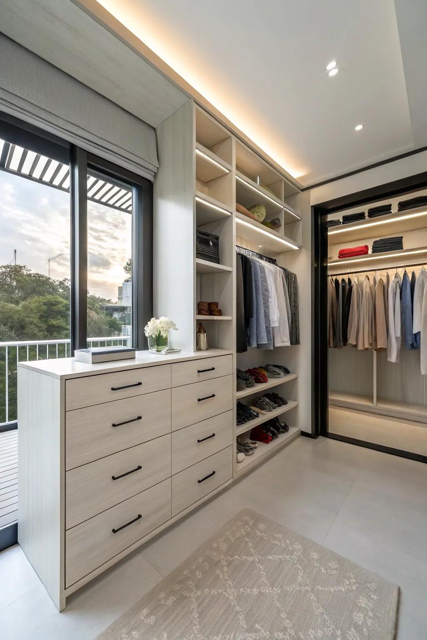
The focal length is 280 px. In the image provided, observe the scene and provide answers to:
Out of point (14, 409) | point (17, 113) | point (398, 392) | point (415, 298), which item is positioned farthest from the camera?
point (398, 392)

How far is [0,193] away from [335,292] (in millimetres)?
3463

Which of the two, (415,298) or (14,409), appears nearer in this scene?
(14,409)

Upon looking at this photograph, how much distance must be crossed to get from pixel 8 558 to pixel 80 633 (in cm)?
63

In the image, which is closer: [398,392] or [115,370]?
[115,370]

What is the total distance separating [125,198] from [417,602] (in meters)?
2.81

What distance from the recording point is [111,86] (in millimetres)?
1765

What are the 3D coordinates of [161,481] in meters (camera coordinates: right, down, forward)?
(-0.29, 0.90, 1.57)

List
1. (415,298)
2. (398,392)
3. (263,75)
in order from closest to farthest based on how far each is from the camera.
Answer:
(263,75) → (415,298) → (398,392)

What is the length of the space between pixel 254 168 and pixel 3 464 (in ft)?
10.4

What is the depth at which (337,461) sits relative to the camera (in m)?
2.50

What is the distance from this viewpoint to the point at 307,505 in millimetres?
1882

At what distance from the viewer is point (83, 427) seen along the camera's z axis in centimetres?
123

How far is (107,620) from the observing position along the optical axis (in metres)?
1.14

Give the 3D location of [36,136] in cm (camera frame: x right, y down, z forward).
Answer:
(-105, -109, 168)

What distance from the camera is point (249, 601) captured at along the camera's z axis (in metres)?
1.22

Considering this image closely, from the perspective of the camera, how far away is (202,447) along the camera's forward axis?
183 centimetres

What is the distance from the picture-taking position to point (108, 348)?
1608 millimetres

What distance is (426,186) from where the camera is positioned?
8.21 ft

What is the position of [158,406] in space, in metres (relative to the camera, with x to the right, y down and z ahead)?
(-0.30, 0.48, 1.55)

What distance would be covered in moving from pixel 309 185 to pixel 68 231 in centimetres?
246

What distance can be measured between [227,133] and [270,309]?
141 centimetres
